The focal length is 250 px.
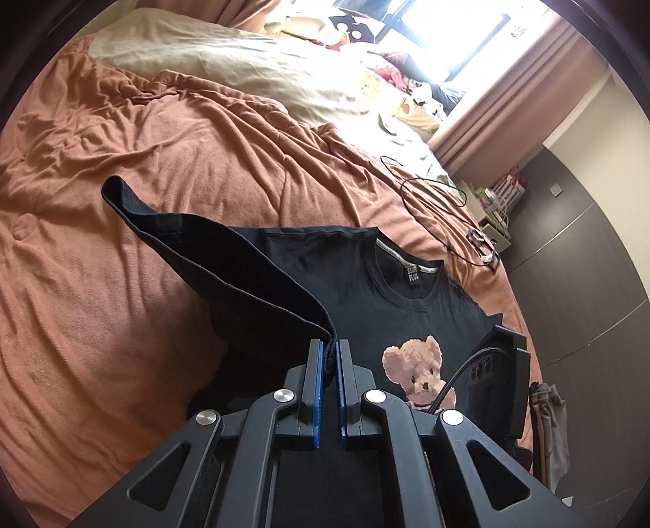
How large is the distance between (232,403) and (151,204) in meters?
0.25

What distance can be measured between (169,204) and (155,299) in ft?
0.42

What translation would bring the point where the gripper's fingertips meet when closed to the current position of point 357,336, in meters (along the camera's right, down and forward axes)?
(0.040, 0.035, 0.188)

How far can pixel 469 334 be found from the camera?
46.6 centimetres

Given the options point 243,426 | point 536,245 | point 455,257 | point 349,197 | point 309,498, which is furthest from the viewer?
point 536,245

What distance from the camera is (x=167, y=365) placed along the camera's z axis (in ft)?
0.64

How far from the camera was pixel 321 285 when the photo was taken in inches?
13.09

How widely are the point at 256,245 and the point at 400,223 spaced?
12.06 inches

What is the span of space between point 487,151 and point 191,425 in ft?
6.30

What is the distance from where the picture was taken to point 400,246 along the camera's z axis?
0.44 metres

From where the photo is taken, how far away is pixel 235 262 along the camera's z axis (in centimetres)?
18.4

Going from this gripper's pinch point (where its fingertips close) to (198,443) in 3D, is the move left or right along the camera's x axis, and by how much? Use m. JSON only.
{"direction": "left", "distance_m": 0.036}

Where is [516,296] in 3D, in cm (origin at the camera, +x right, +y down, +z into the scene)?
(137.0, 9.8, 142.3)

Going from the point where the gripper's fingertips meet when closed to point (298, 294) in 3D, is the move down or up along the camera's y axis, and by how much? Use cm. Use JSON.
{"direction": "up", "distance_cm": 2.7}

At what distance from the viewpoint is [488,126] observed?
3.660 feet

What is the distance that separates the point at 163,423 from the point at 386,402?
8.10 inches

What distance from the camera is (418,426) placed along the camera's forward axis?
6.7 cm

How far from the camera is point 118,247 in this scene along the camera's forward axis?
217mm

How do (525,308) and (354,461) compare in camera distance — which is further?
(525,308)

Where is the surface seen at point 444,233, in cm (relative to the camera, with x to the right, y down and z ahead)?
(29.1, -12.3, 56.2)

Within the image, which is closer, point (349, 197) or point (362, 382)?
point (362, 382)

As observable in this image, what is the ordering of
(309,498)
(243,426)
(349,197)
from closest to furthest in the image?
(243,426)
(309,498)
(349,197)

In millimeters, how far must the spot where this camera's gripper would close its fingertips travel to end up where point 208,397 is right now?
145

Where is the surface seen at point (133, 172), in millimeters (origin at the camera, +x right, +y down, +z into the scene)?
(-268, -154, 246)

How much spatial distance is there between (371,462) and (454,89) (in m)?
2.24

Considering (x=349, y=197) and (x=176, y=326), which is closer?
(x=176, y=326)

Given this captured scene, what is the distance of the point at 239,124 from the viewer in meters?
0.40
